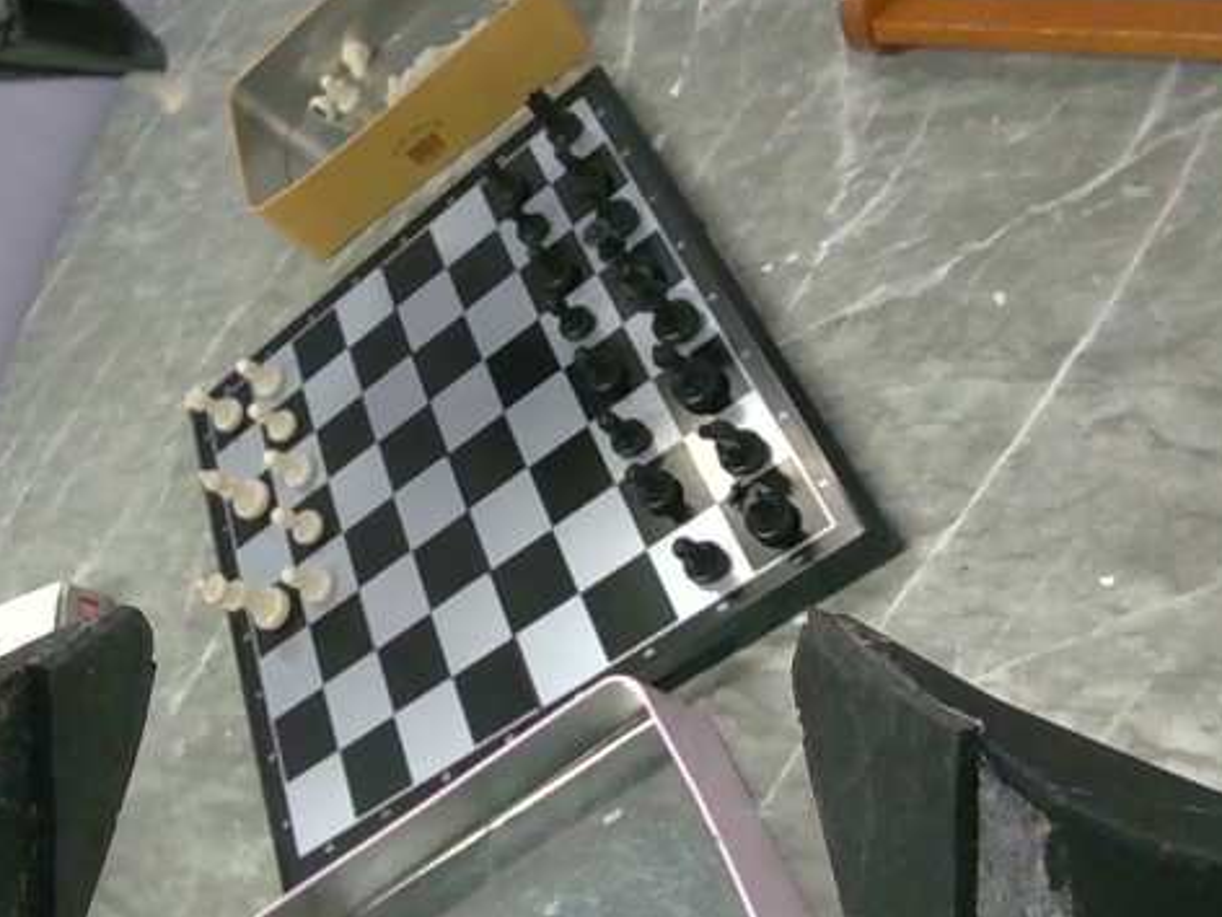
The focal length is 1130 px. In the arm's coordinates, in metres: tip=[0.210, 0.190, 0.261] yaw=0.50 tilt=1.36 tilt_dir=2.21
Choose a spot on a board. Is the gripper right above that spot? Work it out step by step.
Board: at (519, 591)
Spot straight below the gripper: (960, 867)
Error right in the picture ≈ -0.146 m
Error up in the picture ≈ 0.114 m
Picture right, in the arm's axes = (cos(yaw), sin(yaw)) = (cos(0.50), sin(0.50)) = (0.878, 0.479)
Picture up, in the arm's axes = (-sin(yaw), cos(yaw)) = (-0.479, 0.878)
Move = error right × picture right + error up × picture up = -0.146 × (0.878, 0.479) + 0.114 × (-0.479, 0.878) = (-0.183, 0.030) m
New position = tip + move = (0.210, 0.190) + (-0.183, 0.030) = (0.027, 0.220) m
Length of the move = √((-0.183)² + 0.030²) = 0.185 m
Lined up (within 0.02 m)? 0.185 ≥ 0.02, so no
